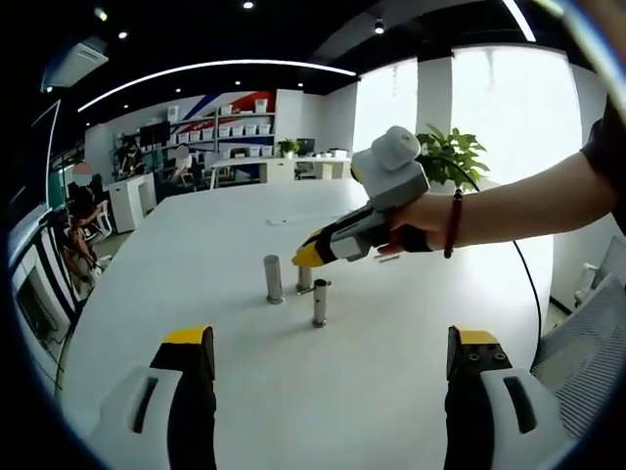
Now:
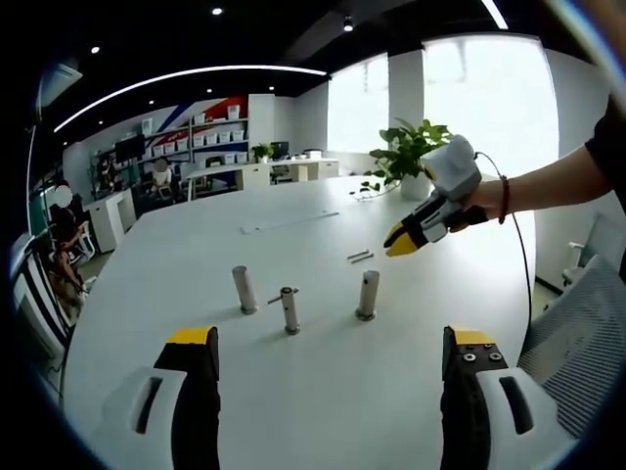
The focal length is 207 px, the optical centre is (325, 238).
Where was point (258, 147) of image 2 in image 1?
[284, 142]
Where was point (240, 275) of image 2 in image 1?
[270, 264]
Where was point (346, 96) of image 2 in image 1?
[375, 98]
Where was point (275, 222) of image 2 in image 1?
[301, 217]
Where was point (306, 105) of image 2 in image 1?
[334, 104]
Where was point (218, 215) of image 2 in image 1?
[244, 205]
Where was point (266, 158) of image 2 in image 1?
[291, 153]
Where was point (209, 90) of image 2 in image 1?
[238, 82]
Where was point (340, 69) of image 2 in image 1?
[370, 70]
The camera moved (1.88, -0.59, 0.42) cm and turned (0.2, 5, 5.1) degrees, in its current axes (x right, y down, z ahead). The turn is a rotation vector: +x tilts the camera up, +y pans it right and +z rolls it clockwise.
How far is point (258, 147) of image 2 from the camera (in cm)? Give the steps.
In image 1: (284, 142)
Lens distortion: too large to triangulate
Depth by eye ≈ 309.4 cm
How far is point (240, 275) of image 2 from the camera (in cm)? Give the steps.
In image 1: (270, 264)
Lens distortion: too large to triangulate
Depth by eye ≈ 23.1 cm
